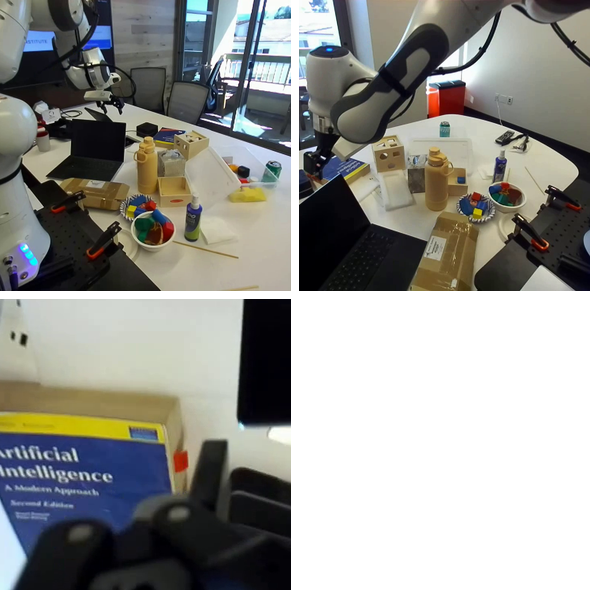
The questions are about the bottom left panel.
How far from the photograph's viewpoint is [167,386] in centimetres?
49.0

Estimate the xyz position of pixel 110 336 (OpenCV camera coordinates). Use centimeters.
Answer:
(-2.8, -9.0, 46.8)

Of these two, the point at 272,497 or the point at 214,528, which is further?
the point at 272,497

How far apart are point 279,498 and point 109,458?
0.17 metres

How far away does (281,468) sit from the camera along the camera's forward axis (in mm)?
539

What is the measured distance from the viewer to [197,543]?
0.11 metres

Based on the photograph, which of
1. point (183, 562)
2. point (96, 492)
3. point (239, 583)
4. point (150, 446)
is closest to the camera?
point (239, 583)

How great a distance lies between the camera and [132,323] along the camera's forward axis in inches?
17.88

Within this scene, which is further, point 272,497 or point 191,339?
point 272,497

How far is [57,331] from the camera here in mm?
478

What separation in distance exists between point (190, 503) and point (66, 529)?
0.03 m

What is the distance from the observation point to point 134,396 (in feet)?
1.66

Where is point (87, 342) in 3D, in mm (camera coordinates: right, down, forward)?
(-47, -86, 478)

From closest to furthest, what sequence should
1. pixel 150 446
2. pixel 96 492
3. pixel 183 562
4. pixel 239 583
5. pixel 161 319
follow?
1. pixel 239 583
2. pixel 183 562
3. pixel 161 319
4. pixel 150 446
5. pixel 96 492

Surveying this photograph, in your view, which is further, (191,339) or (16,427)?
(16,427)

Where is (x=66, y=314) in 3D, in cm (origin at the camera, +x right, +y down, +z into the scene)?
(-6.3, -10.5, 46.4)

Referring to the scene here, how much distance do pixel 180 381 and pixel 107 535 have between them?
1.235 ft

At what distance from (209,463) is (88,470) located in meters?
0.39

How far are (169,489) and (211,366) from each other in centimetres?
12.4

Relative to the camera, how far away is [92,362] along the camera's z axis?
49.2 cm

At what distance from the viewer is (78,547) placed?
0.361ft

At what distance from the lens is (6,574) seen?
30.77 inches

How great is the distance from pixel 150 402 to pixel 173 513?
38.1 cm
